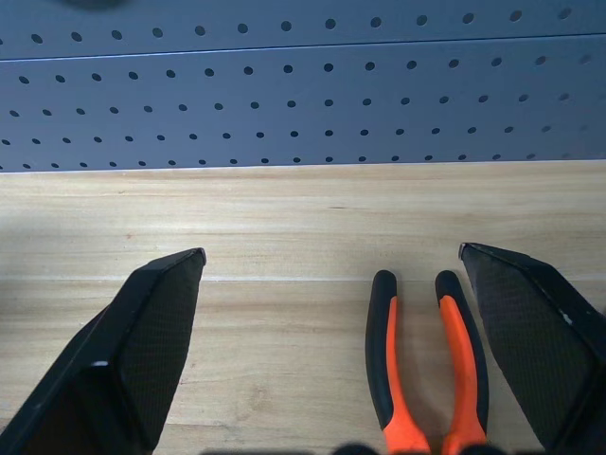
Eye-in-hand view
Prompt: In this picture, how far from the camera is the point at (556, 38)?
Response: roughly 20.0 centimeters

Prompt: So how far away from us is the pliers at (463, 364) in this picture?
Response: roughly 16.9 centimeters

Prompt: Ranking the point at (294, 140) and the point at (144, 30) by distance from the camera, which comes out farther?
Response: the point at (294, 140)

